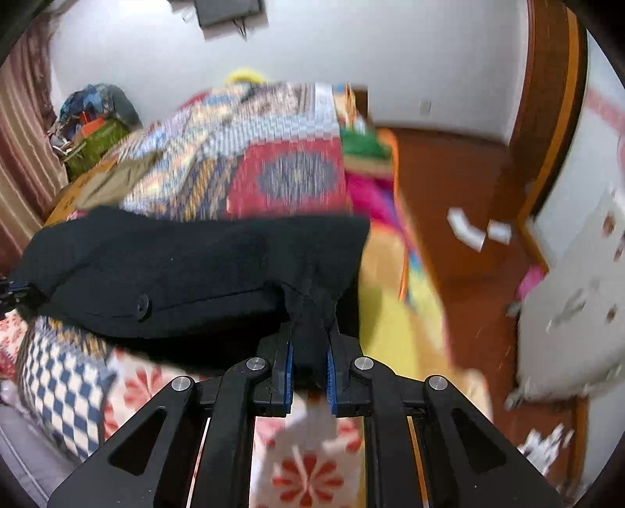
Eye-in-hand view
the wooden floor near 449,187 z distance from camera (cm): 111
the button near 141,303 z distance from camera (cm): 14
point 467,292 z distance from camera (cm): 76
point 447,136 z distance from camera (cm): 148
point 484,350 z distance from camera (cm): 62
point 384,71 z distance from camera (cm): 117
